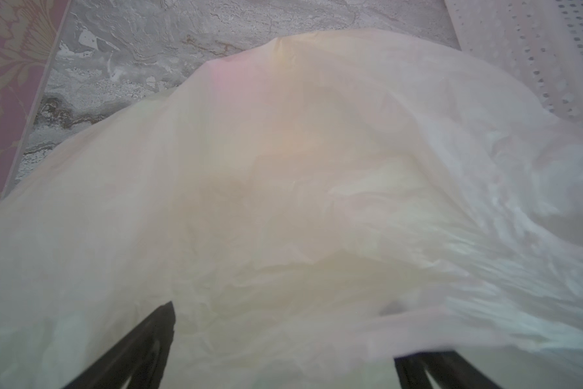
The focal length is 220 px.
Query: gap between jaw tips and the white perforated basket at 533,36 (centimeters)? No need to be exact. Just the number.
Result: 42
